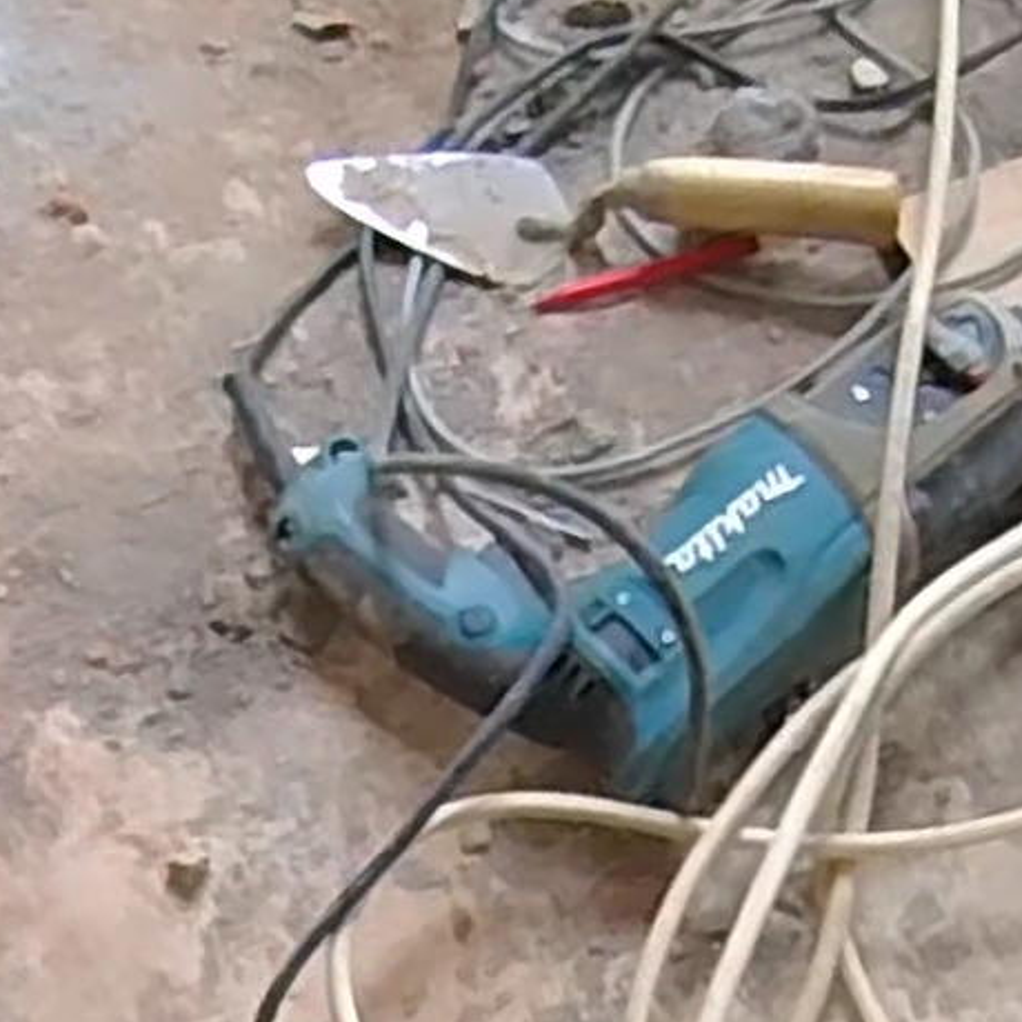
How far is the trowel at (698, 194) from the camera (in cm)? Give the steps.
Edges: (324, 201), (906, 201)
Actual size ≈ 28.2 cm
Apparent size = 906 − 324 = 582 px
Focal length ≈ 1740 px
Depth = focal length × actual size / apparent size = 1740 × 28.2 / 582 = 84.3 cm
